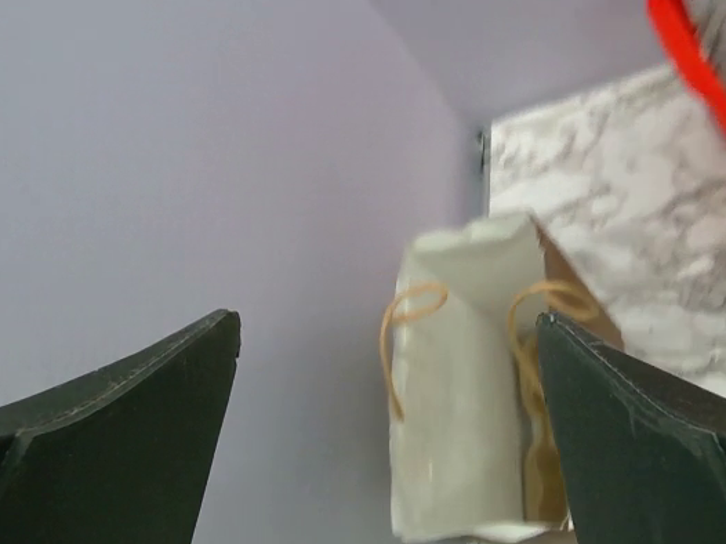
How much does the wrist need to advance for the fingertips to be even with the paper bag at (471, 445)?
About 6.6 centimetres.

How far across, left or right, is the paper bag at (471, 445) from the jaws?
Right by 5.4 centimetres.

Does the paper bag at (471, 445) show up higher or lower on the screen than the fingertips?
Lower.

